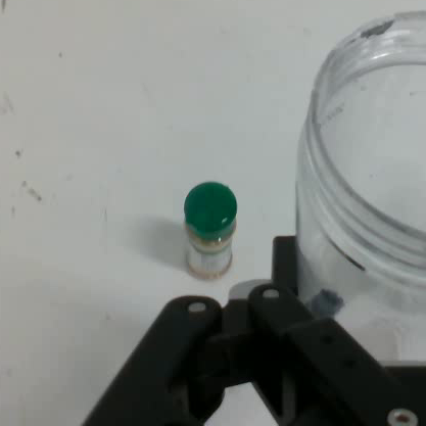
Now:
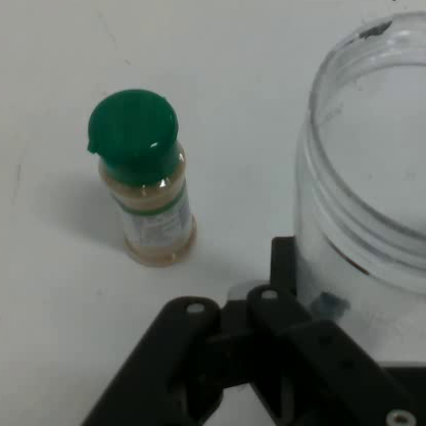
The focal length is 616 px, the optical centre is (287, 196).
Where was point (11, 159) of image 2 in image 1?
[99, 204]
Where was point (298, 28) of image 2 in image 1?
[293, 101]
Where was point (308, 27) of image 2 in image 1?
[299, 100]
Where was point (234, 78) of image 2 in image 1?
[249, 141]
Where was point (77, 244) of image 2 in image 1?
[151, 265]
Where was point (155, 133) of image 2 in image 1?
[225, 211]
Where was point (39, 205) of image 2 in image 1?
[123, 238]
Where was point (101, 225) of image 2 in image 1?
[166, 252]
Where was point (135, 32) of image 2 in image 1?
[175, 103]
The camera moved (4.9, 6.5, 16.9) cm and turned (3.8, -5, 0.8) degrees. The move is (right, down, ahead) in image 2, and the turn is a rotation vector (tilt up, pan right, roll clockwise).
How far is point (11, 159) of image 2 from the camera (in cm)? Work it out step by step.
In image 1: (99, 204)
Lens distortion: small
With the camera's turn undone = (99, 204) rotated by (-3.8, 5, -0.8) degrees = (156, 247)
Disparity in x = 156 - 11 = 145 px
Pixels from centre = 156 - 287 = -131 px
Depth = (focal length · move right - pixels from centre · move ahead) / disparity = (616 · 4.9 - (-131) · 16.9) / 145 = (3018.4 - (-2213.9)) / 145 = 5232.3 / 145 = 36.1 cm
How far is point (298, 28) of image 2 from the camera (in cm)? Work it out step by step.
In image 1: (293, 101)
Lens distortion: small
With the camera's turn undone = (293, 101) rotated by (-3.8, 5, -0.8) degrees = (346, 142)
Disparity in y = 142 - 28 = 114 px
Pixels from centre = 142 - 196 = -54 px
Depth = (focal length · move down - pixels from centre · move ahead) / disparity = (616 · 6.5 - (-54) · 16.9) / 114 = (4004 - (-912.6)) / 114 = 4916.6 / 114 = 43.1 cm
